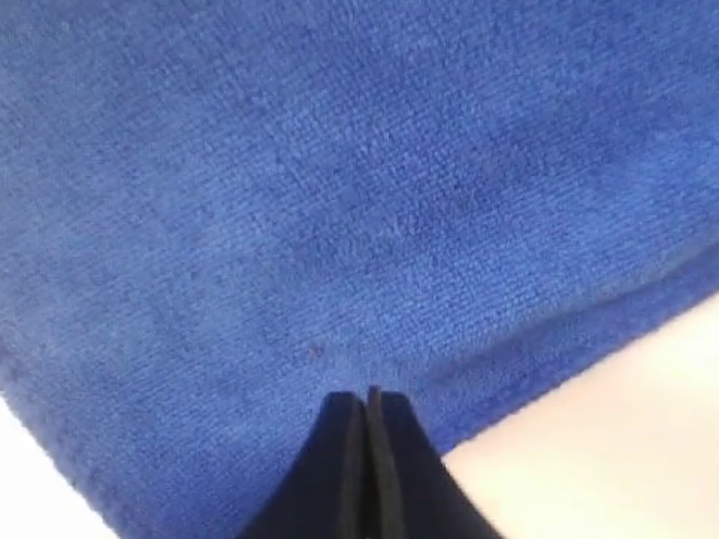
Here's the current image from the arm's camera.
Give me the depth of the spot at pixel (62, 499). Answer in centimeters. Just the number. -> 16.0
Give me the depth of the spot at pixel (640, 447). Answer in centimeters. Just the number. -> 16.0
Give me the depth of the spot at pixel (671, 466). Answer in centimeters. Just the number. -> 16.2
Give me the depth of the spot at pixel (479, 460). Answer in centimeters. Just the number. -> 15.9
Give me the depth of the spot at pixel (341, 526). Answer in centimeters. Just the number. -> 8.0
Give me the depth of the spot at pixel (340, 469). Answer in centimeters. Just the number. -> 9.1
